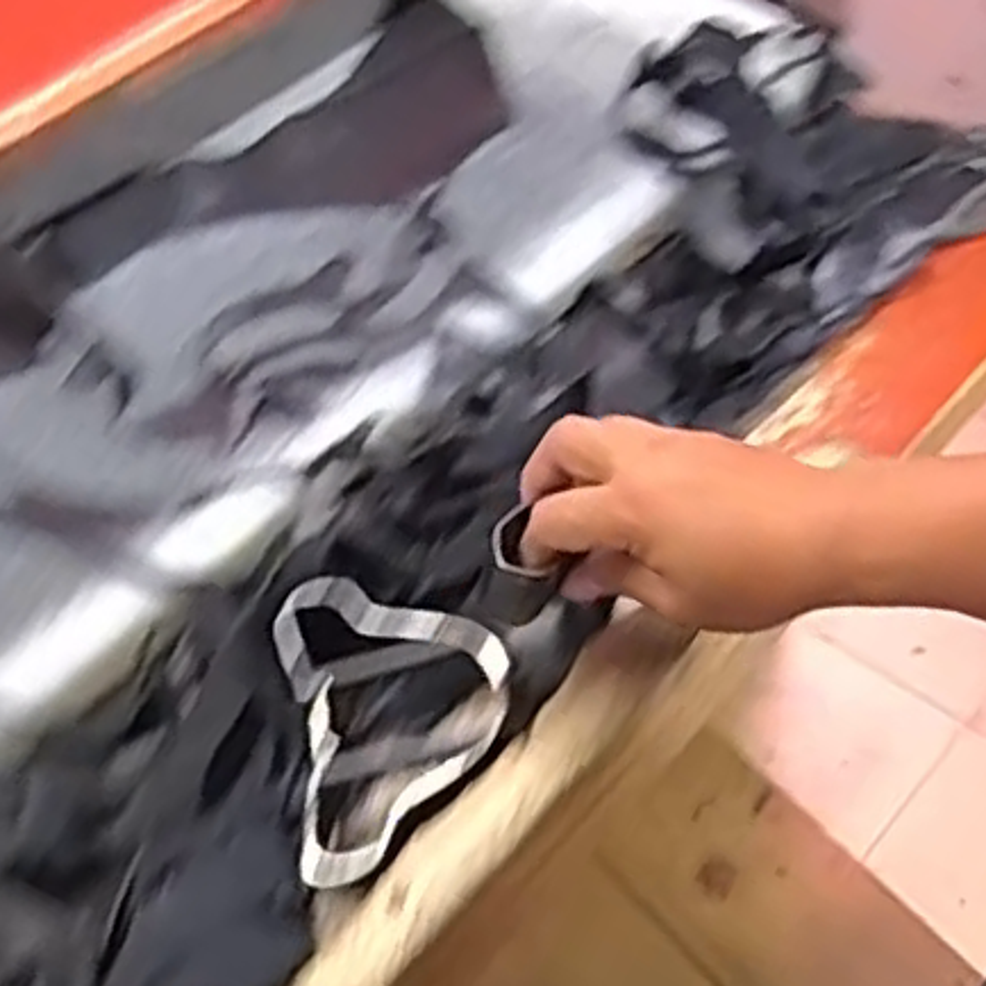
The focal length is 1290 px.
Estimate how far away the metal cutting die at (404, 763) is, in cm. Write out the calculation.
Edge pixels: (341, 576), (341, 889)
True size ≈ 13.2 cm
Apparent size = 889 - 576 = 313 px
Distance = focal length * true size / apparent size = 1290 * 13.2 / 313 = 54.4 cm
